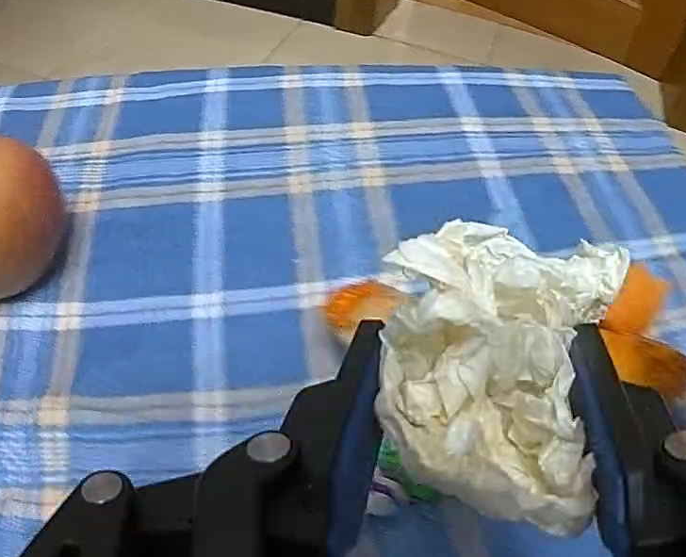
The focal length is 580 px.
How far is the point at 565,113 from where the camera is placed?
344 millimetres

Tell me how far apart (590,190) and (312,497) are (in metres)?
0.275

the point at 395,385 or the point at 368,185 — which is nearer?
the point at 395,385

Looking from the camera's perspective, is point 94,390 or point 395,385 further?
point 94,390

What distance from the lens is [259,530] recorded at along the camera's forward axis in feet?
0.235

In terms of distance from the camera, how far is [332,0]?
4.361 feet

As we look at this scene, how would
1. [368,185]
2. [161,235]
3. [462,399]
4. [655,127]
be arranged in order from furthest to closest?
[655,127], [368,185], [161,235], [462,399]

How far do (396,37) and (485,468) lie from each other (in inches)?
56.67

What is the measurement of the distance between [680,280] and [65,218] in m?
0.315

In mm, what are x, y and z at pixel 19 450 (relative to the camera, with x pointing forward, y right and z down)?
(198, -132, 71)

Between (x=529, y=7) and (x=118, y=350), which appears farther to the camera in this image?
(x=529, y=7)

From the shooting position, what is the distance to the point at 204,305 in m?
0.246

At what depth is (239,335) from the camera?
0.239 metres

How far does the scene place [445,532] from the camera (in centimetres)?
19.2

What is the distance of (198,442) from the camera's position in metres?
0.209

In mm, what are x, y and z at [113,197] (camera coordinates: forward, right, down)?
(278, -119, -36)

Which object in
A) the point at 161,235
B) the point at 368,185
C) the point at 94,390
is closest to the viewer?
the point at 94,390

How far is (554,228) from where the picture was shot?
0.282 meters

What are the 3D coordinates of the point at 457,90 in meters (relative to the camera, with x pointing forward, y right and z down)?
(0.347, 0.070, -0.118)

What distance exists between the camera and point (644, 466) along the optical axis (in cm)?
7.3

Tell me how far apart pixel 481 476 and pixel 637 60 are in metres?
1.577

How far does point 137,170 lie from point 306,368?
0.142 m

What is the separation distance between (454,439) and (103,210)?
0.234 metres
